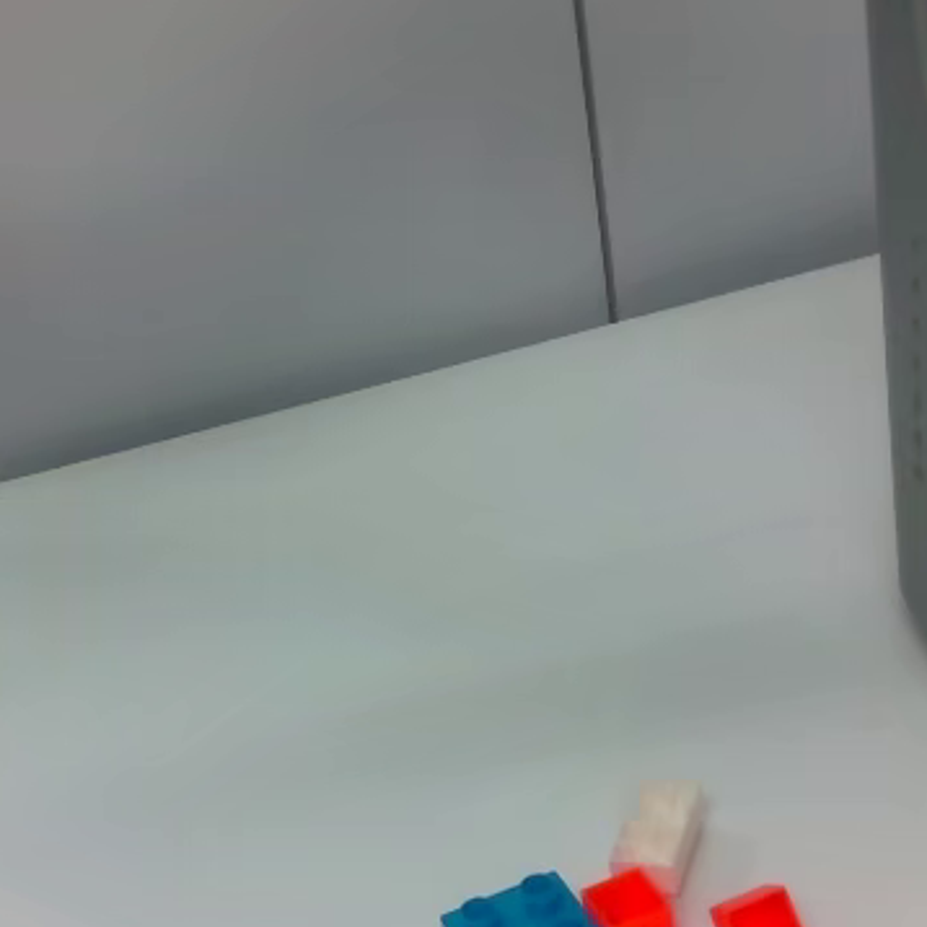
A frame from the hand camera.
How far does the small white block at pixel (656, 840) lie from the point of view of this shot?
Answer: Maybe 38.4 centimeters.
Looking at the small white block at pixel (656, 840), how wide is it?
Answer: Maybe 1.7 centimeters.
